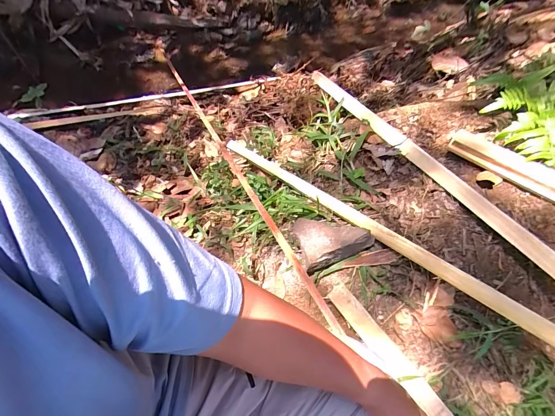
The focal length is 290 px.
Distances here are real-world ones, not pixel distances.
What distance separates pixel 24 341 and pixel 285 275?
0.606 metres

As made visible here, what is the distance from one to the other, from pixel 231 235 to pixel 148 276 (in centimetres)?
62.3

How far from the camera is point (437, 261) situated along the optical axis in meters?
0.590

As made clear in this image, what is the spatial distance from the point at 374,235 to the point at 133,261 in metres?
0.556

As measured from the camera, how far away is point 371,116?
867mm

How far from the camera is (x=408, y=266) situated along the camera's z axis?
66.0cm

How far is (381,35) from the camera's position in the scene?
7.174ft

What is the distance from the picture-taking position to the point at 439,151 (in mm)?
767

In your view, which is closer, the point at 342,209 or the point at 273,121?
the point at 342,209

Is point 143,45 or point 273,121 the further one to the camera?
point 143,45

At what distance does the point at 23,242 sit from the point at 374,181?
730mm

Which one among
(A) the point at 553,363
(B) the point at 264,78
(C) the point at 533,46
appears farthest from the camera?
(B) the point at 264,78

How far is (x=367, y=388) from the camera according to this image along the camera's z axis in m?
0.372

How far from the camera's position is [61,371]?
0.594 feet

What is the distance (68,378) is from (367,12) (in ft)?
8.832

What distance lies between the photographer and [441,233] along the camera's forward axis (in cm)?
65.7

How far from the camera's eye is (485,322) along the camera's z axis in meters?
0.595

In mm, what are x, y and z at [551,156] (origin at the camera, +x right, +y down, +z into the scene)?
(610, -114, 649)

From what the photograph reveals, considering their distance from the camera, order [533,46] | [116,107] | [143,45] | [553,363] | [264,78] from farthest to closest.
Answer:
[143,45] > [264,78] > [116,107] > [533,46] > [553,363]

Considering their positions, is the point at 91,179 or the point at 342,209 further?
the point at 342,209

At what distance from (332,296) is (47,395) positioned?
52.5 centimetres

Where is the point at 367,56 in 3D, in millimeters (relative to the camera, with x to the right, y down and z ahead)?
(524, -880, 1685)

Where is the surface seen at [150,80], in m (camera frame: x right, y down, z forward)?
(-0.825, -0.827, 1.889)
